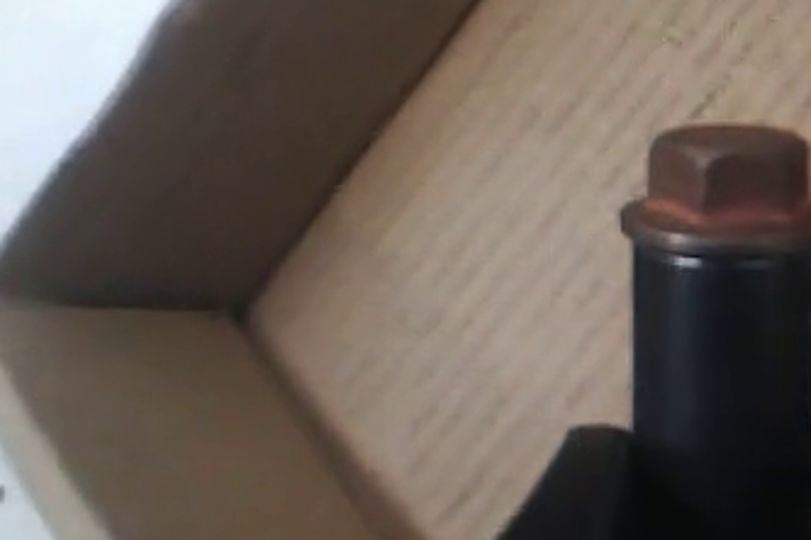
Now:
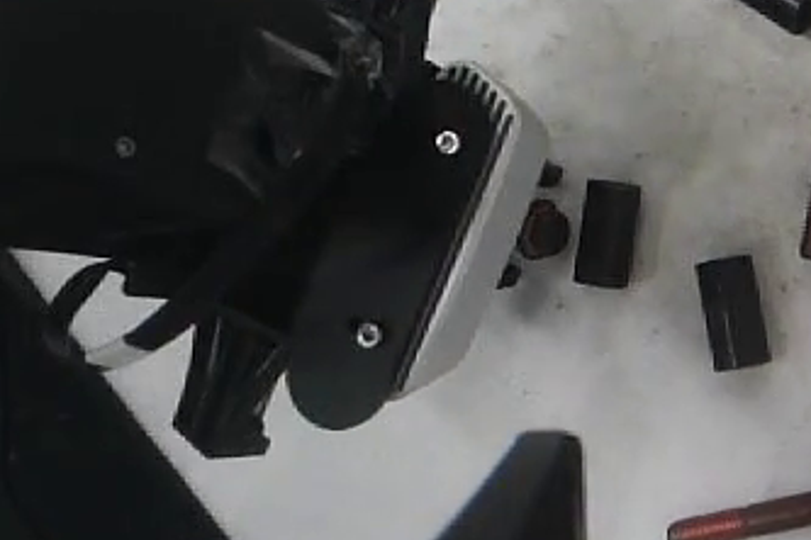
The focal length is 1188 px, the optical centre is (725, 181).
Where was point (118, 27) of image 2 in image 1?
moved
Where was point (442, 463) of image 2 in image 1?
out of view
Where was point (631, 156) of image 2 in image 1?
out of view
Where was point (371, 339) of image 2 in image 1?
moved
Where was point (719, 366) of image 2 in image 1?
out of view
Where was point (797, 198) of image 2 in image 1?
out of view
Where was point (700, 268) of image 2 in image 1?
out of view
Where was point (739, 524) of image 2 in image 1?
out of view
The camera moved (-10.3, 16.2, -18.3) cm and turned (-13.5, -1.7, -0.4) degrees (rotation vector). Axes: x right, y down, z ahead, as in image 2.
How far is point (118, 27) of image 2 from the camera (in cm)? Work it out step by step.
In image 1: it moved, so can't triangulate
Depth by eye ≈ 20.6 cm
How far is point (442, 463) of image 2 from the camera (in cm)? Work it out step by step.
In image 1: out of view, so can't triangulate
Depth by eye ≈ 41.4 cm
